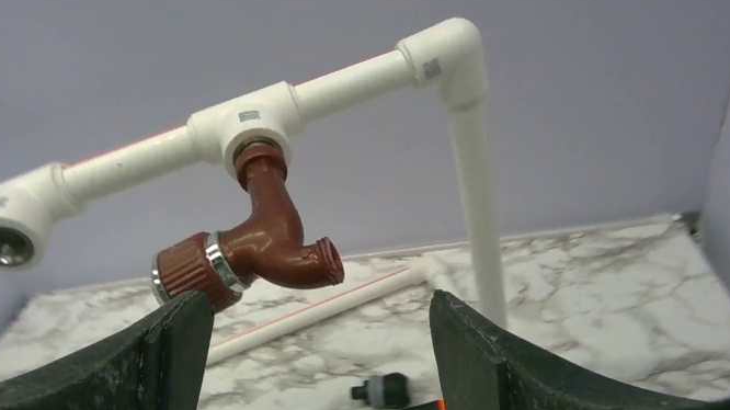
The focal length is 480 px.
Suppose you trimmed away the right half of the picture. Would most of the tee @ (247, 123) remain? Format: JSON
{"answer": "yes"}
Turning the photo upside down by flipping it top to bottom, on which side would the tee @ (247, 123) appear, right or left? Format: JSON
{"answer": "left"}
